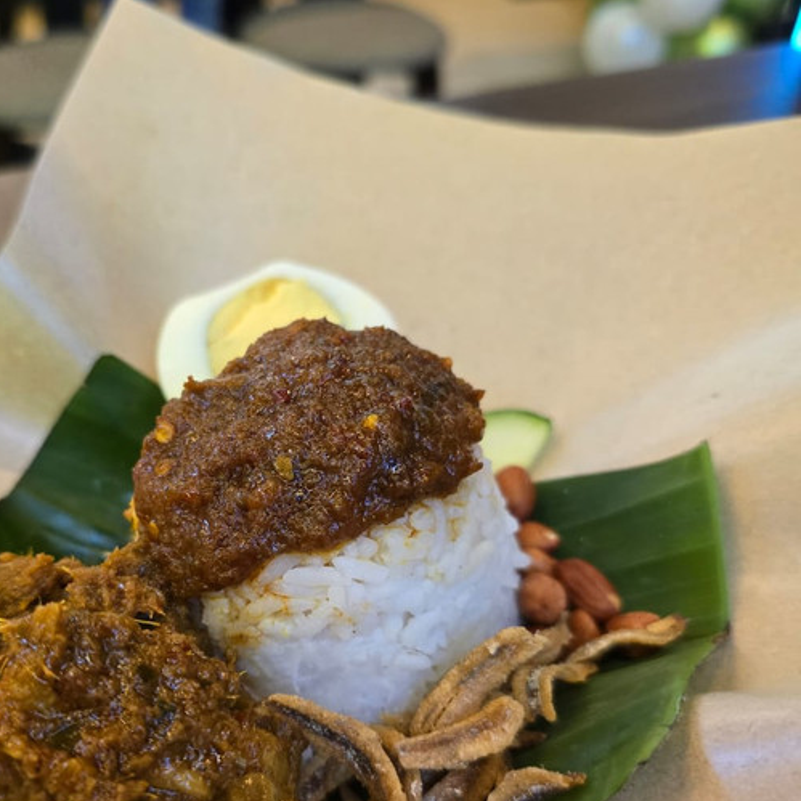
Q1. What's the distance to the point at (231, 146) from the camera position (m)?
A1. Approx. 1.818 m.

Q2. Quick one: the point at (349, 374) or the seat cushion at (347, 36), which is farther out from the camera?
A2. The seat cushion at (347, 36).

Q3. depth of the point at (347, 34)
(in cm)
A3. Approx. 268.1 cm.

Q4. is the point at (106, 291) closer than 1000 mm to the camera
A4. No.

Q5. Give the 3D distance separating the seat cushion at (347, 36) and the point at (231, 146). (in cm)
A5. Approx. 96.6 cm.

